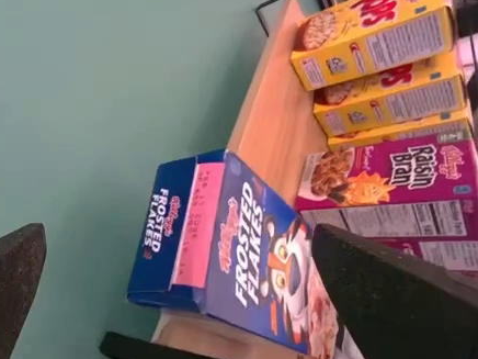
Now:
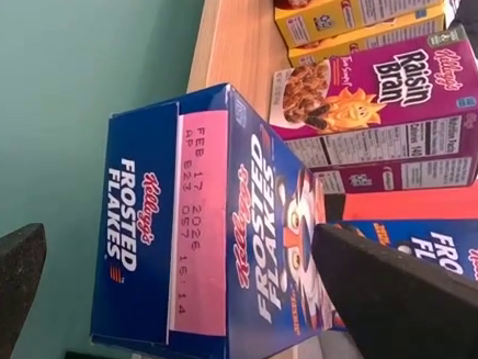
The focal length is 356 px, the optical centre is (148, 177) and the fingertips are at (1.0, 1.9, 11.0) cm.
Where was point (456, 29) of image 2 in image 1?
[463, 130]
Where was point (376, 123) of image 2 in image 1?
[385, 201]
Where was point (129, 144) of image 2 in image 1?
[167, 180]
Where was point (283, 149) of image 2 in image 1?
[276, 200]
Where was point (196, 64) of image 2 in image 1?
[232, 145]
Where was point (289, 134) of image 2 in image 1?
[314, 205]
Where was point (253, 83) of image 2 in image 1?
[283, 162]
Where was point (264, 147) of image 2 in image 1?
[256, 193]
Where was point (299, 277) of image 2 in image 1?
[283, 295]
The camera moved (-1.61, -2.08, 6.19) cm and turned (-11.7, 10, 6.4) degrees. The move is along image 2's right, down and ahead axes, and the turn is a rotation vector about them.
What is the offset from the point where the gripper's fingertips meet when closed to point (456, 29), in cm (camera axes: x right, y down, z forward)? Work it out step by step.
Same point in image 1: (463, 130)
Lens distortion: small
Corrected for the turn = (463, 130) rotated by (11.7, -10, -6.4) degrees = (369, 34)
Shift in x = 369 − 456 = -87 px
Pixels from centre = 369 − 148 = 221 px
Depth = (focal length × move right − pixels from centre × move ahead) / shift = (356 × (-1.61) − 221 × 6.19) / (-87) = (-573.16 − 1367.99) / (-87) = -1941.15 / (-87) = 22.3 cm
Right of the camera ≈ 19.5 cm
Down from the camera ≈ -9.4 cm
From the fingertips = (right, down, depth) − fingertips = (19.5, -9.4, 22.3) − (1.0, 1.9, 11.0) = (18.5, -11.3, 11.3) cm
Between the fingers? no
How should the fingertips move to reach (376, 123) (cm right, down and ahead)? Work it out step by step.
Same point in image 1: (385, 201)
Lens distortion: small
Corrected for the turn = (385, 201) rotated by (11.7, -10, -6.4) degrees = (304, 108)
Shift in x = 304 − 376 = -72 px
Pixels from centre = 304 − 148 = 156 px
Depth = (focal length × move right − pixels from centre × move ahead) / shift = (356 × (-1.61) − 156 × 6.19) / (-72) = (-573.16 − 965.64) / (-72) = -1538.8 / (-72) = 21.4 cm
Right of the camera = (x − centre x) × depth / focal length = (376 − 148) × 21.4 / 356 = 13.7 cm
Down from the camera = (y − centre y) × depth / focal length = (123 − 177) × 21.4 / 356 = -3.2 cm
From the fingertips = (right, down, depth) − fingertips = (13.7, -3.2, 21.4) − (1.0, 1.9, 11.0) = (12.7, -5.1, 10.4) cm
Between the fingers? no
